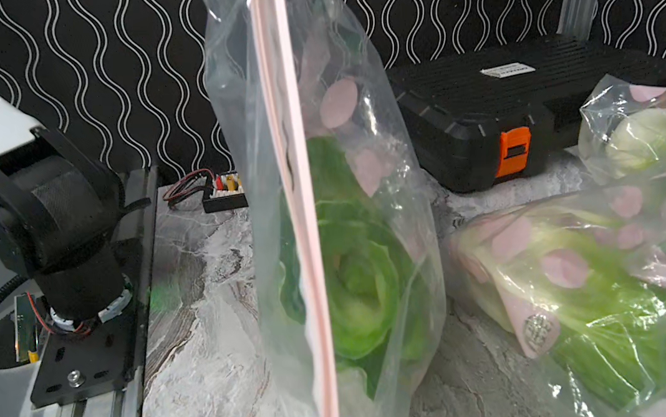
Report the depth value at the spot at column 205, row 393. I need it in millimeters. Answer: 307 millimeters
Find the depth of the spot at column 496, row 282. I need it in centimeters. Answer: 24.8 centimeters
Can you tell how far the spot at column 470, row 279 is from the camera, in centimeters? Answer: 29.8 centimeters
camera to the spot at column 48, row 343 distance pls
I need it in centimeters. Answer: 35.1 centimeters
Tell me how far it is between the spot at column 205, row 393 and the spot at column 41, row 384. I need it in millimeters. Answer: 132 millimeters
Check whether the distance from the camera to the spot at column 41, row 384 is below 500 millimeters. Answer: yes
